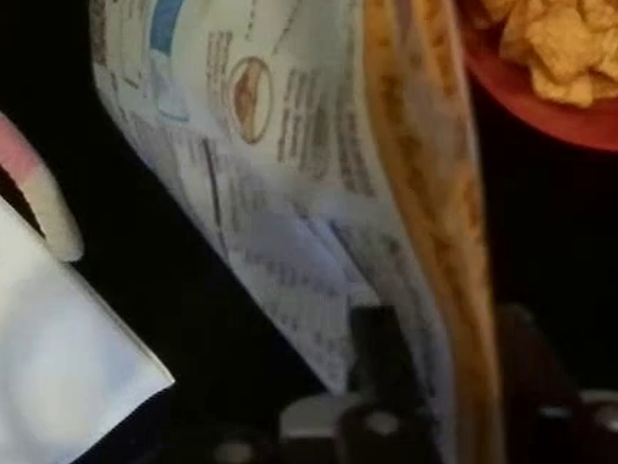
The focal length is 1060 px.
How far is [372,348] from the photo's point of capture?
0.152m

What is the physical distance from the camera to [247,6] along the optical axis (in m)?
0.178

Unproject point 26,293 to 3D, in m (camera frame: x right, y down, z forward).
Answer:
(-0.089, 0.019, 0.328)

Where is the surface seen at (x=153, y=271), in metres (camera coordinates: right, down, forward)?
(-0.050, 0.013, 0.335)

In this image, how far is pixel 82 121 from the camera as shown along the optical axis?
0.316 m

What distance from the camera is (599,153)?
346 millimetres

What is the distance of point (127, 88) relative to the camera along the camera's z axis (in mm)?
256

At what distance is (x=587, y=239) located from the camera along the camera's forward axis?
0.354 meters

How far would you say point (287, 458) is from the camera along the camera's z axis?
0.128 m

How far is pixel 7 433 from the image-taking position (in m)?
0.342

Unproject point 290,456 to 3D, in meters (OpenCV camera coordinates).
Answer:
(-0.002, 0.027, 0.129)

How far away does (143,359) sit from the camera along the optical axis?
1.120 feet

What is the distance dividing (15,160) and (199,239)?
0.204 feet
